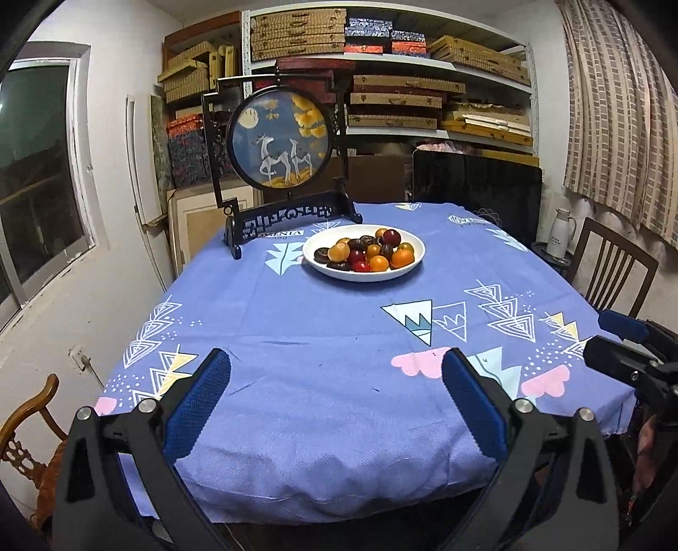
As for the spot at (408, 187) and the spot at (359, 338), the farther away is the spot at (408, 187).
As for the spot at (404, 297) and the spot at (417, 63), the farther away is the spot at (417, 63).
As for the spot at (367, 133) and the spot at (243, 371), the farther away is the spot at (367, 133).
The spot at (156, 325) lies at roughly 37 centimeters from the camera.
